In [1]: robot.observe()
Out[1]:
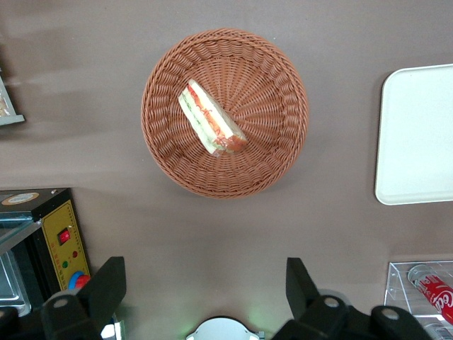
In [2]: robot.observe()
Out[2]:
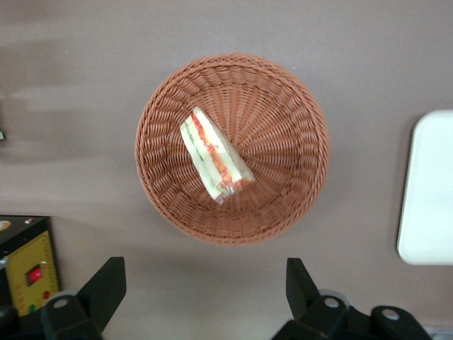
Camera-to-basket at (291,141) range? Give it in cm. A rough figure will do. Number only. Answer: 44
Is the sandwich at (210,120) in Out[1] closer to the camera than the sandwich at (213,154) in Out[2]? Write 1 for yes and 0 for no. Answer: 0
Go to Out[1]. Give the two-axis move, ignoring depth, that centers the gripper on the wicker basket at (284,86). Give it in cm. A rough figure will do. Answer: 11 to the right, then 15 up
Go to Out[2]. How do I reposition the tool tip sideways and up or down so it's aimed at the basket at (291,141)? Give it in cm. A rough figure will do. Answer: 12 to the right, then 6 up
